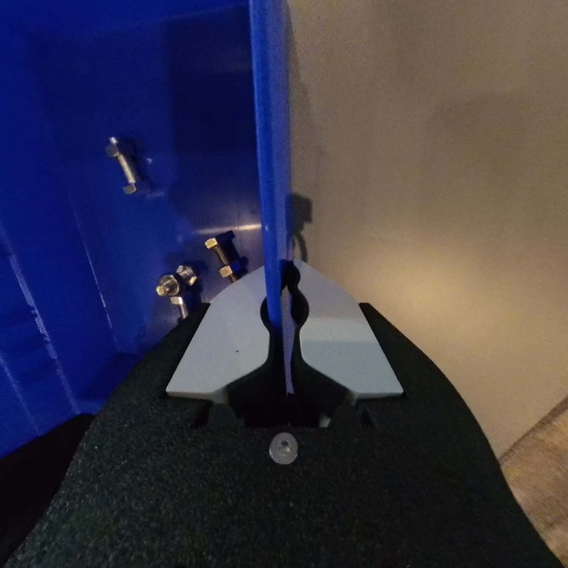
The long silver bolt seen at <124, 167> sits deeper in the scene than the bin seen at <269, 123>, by nine centimetres.
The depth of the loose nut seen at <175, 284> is eighteen centimetres.
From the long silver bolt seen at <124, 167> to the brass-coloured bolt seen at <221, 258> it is nine centimetres.
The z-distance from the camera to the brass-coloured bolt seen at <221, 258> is seventeen centimetres.
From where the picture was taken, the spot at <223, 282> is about nineteen centimetres away.
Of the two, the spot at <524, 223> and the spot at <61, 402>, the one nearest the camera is the spot at <524, 223>.
